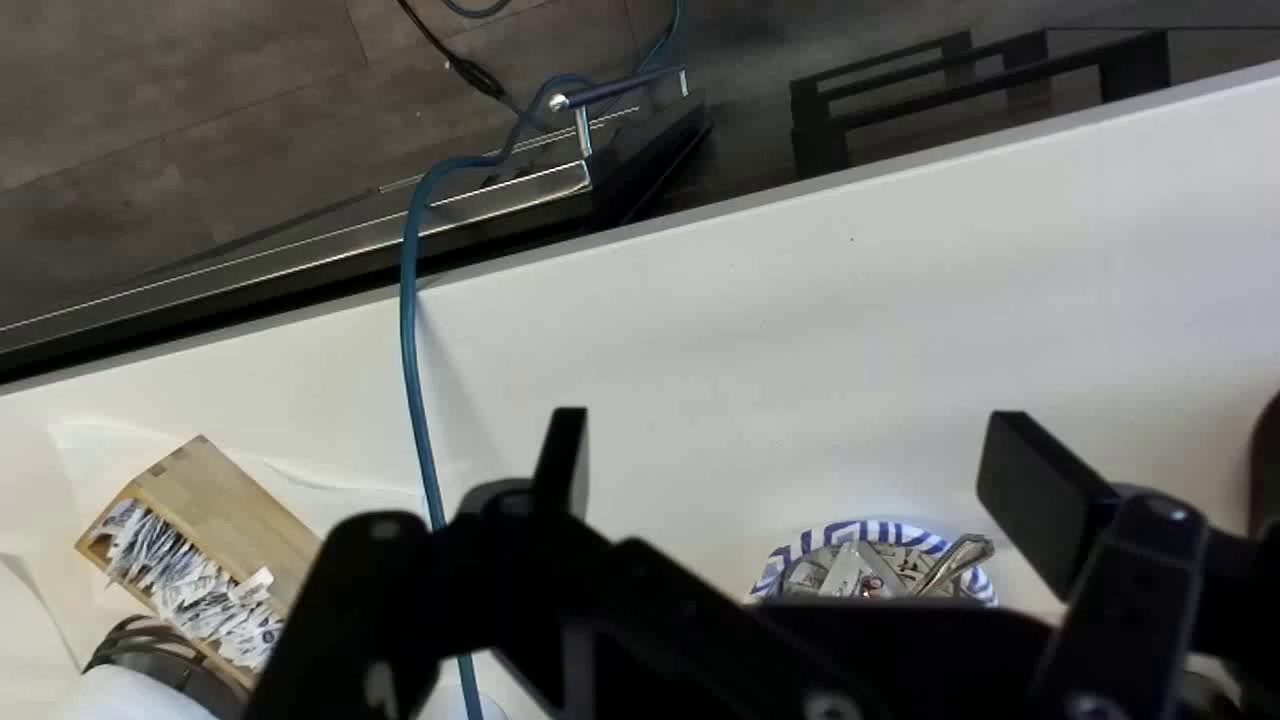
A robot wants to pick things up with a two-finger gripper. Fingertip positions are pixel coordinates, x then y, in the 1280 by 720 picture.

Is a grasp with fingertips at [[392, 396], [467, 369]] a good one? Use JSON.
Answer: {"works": true}

